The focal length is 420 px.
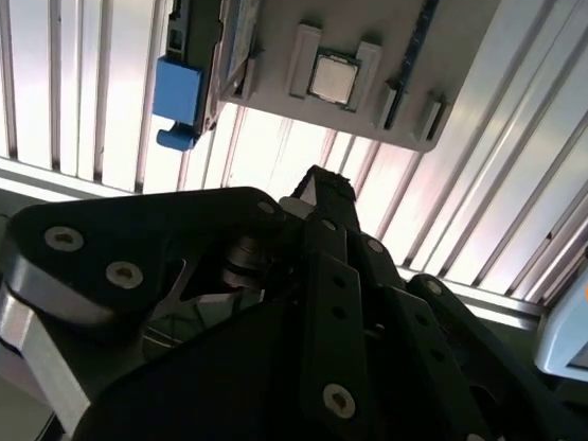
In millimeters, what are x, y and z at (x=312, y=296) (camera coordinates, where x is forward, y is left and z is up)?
(86, -4, -15)

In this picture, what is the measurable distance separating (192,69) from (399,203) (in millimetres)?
261

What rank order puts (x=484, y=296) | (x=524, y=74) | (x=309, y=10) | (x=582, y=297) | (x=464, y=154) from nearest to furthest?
(x=309, y=10) < (x=524, y=74) < (x=464, y=154) < (x=582, y=297) < (x=484, y=296)

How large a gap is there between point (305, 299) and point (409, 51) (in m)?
0.283

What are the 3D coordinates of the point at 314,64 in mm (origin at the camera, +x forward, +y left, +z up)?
(327, -16, 122)

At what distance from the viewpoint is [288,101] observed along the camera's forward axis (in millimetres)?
345

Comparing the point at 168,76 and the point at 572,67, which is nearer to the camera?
the point at 168,76

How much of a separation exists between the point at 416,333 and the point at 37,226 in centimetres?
7.6

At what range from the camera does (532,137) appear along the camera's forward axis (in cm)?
35.8

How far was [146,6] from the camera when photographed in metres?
0.323

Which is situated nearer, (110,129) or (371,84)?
(371,84)

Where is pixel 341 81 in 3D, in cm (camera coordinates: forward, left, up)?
(32.6, -3.7, 10.8)

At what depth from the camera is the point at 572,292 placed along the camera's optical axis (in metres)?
0.399

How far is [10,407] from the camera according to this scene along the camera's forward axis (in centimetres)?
143.5

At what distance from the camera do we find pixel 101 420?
53 mm

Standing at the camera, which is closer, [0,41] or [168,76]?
[168,76]

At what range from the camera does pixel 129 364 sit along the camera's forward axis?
70 mm

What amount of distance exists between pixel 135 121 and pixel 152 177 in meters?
0.055

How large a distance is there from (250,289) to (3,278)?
5.5cm

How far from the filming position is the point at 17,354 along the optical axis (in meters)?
0.079

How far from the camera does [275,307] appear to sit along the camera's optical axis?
3.46 inches

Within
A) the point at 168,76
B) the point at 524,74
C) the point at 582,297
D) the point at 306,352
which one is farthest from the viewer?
the point at 582,297

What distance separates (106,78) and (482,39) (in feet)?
1.003
